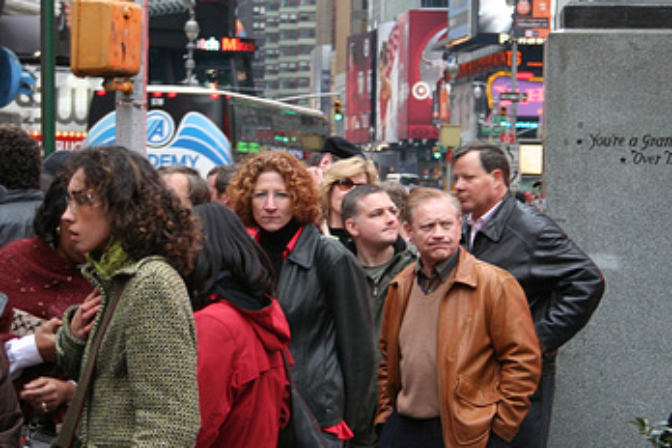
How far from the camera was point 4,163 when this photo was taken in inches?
297

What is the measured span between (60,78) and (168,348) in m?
32.8

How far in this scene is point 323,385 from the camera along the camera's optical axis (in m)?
6.42

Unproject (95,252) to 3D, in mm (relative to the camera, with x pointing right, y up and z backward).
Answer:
(-794, -92, -5009)

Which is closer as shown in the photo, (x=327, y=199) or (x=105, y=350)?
(x=105, y=350)

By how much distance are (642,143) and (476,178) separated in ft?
2.68

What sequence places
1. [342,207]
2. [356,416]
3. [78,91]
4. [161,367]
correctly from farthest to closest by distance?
[78,91]
[342,207]
[356,416]
[161,367]

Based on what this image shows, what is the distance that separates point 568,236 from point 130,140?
274 inches

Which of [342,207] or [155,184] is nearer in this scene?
[155,184]

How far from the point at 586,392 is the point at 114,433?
10.4 ft

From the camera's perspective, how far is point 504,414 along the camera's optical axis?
6.06 m

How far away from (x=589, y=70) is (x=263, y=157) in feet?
5.46

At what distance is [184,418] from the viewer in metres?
4.67

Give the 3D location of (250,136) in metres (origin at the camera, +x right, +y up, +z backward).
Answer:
(-2.33, 2.38, -41.09)

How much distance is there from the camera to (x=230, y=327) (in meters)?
5.27

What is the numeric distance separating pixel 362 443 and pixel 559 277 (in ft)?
3.74

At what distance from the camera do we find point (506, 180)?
287 inches

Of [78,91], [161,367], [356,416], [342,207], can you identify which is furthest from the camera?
[78,91]

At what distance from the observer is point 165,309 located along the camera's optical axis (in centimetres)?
474

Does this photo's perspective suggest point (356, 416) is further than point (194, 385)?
Yes

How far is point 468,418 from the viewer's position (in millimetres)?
6024

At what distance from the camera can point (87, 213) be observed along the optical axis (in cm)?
493

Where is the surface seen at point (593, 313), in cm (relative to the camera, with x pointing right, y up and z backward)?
(122, -42, -714)
